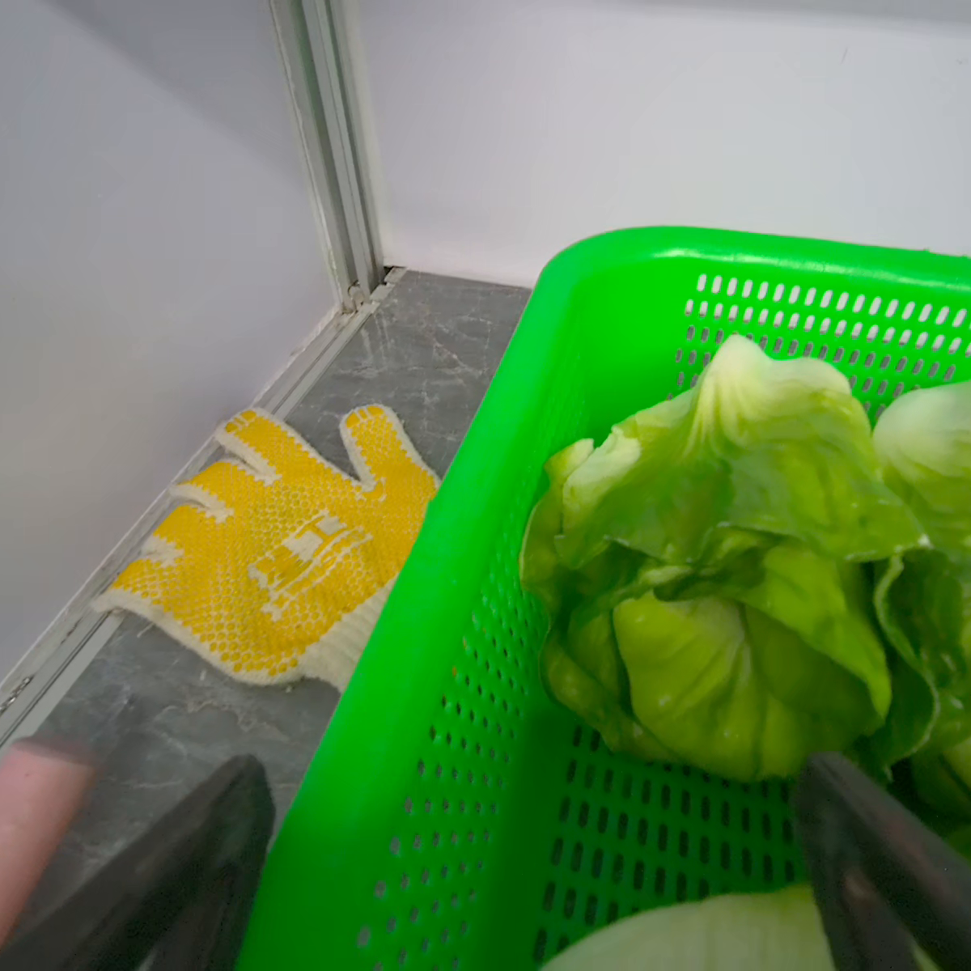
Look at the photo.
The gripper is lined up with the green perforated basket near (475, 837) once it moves one inch to the left and three inches down.
